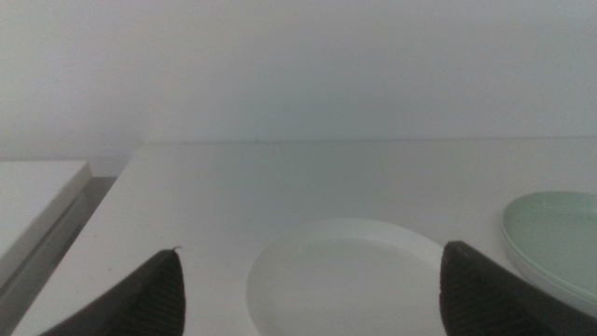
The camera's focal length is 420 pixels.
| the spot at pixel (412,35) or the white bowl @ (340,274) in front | The white bowl @ (340,274) |
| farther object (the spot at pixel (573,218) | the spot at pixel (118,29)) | The spot at pixel (118,29) |
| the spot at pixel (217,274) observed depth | 38.5cm |
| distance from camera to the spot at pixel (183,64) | 59.0cm |
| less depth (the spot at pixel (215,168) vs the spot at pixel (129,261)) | The spot at pixel (129,261) |
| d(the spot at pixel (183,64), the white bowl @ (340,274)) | 37.4cm |
